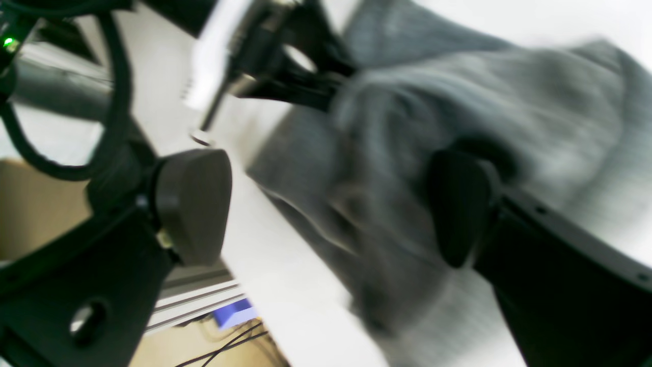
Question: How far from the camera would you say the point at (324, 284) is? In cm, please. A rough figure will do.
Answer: 24 cm or so.

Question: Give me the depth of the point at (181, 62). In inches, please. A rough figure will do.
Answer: Around 14 in.

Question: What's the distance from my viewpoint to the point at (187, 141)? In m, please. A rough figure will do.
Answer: I'd estimate 0.34 m.

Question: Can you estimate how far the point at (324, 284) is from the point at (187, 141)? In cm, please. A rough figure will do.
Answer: Around 24 cm.

